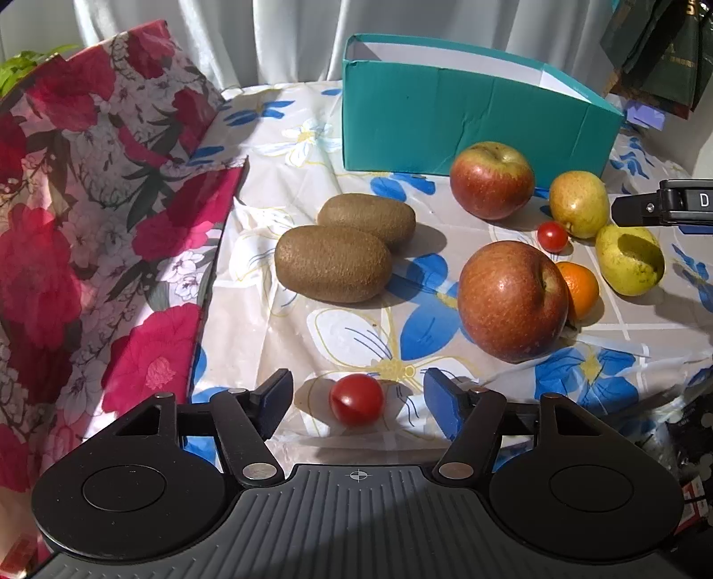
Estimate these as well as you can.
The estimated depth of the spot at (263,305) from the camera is 206 millimetres.
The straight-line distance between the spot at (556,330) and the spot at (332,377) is 128 millimetres.
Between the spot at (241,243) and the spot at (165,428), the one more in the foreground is the spot at (165,428).
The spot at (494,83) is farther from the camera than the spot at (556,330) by 63 millimetres.
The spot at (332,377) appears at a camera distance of 179 millimetres.
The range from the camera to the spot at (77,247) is 197 millimetres.
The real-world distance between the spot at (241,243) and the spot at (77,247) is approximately 145 millimetres.
